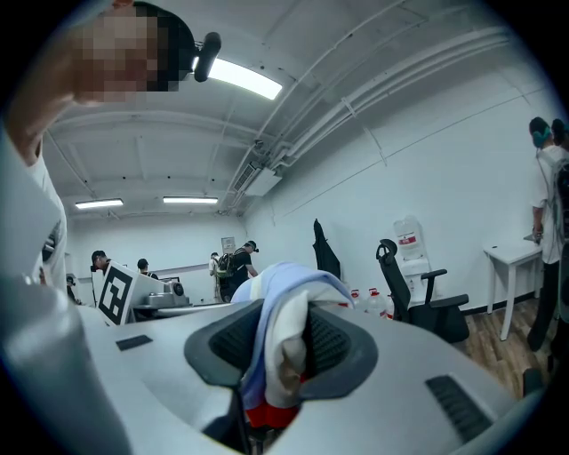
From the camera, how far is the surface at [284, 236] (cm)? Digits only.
292.0
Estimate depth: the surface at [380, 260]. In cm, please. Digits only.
80.5
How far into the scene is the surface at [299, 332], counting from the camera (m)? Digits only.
0.076
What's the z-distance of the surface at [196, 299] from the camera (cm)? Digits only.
291.7
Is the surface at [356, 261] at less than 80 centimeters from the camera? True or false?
false
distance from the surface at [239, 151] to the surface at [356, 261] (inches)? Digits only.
111.6
